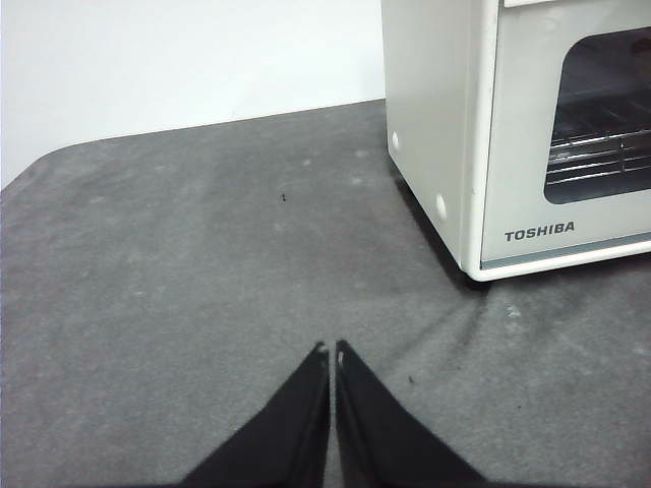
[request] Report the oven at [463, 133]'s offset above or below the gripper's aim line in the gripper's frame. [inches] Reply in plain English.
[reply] The TCP, moving up or down in gripper coordinates to center on the oven at [463, 133], needs to go 1.6 inches up.
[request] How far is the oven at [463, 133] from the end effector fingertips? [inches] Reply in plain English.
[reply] The oven at [463, 133] sits 6.1 inches from the gripper's fingertips.
